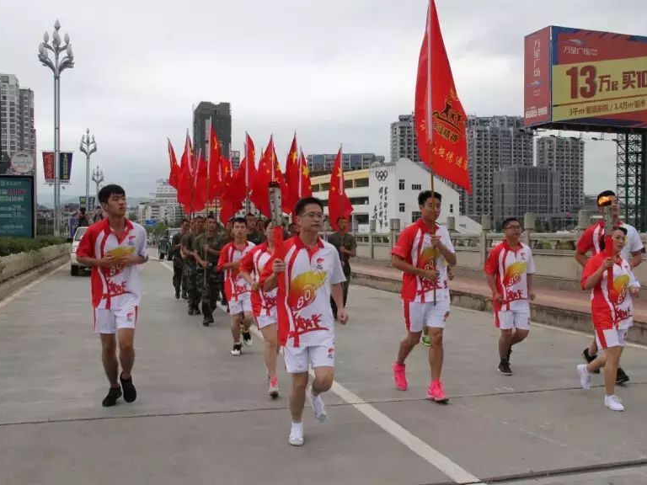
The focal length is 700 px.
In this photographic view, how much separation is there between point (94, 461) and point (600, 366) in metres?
4.36

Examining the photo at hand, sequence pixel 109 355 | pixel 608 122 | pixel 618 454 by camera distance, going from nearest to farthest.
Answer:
pixel 618 454 → pixel 109 355 → pixel 608 122

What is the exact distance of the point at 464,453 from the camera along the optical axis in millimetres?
4718

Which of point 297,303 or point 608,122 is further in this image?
point 608,122

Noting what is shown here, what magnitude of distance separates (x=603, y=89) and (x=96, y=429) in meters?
34.1

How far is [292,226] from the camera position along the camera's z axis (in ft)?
35.0

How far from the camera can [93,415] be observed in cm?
567

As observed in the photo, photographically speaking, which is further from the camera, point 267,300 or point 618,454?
point 267,300

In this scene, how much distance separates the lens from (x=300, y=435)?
16.1ft

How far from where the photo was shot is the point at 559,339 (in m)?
9.95

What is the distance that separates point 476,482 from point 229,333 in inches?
259

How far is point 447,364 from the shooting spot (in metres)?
8.03

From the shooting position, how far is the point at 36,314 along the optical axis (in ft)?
41.3

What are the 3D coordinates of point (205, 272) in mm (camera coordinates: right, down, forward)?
(-1887, 477, 11238)

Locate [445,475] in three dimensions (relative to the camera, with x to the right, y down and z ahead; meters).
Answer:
(0.75, 1.43, 4.30)

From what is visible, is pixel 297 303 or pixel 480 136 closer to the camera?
pixel 297 303

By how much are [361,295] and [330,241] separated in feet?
19.8

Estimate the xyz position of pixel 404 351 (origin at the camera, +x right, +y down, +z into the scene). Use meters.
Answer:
(0.76, 1.02, 6.56)

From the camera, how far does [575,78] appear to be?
111ft

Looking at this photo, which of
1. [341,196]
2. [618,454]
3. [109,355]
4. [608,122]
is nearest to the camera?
[618,454]

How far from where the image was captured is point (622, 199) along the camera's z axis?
1734 inches

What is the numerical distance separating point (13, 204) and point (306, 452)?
882 inches

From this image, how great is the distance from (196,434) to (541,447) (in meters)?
2.45
